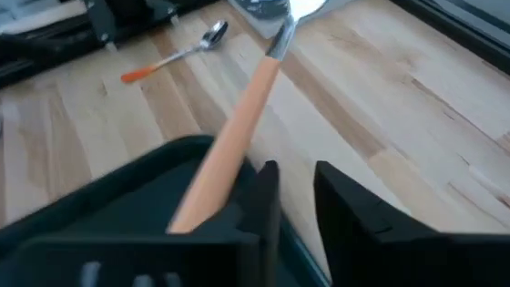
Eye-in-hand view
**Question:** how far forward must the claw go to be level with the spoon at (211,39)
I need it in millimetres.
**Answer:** 370 millimetres from the fingertips.

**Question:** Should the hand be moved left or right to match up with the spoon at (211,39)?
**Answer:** Left, that's it.

